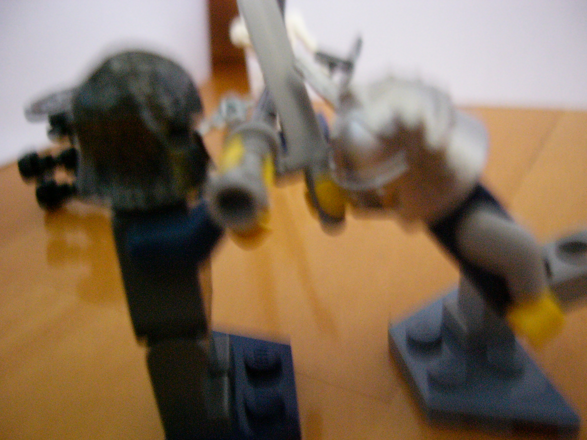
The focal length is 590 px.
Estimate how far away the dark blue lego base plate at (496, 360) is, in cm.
8.4
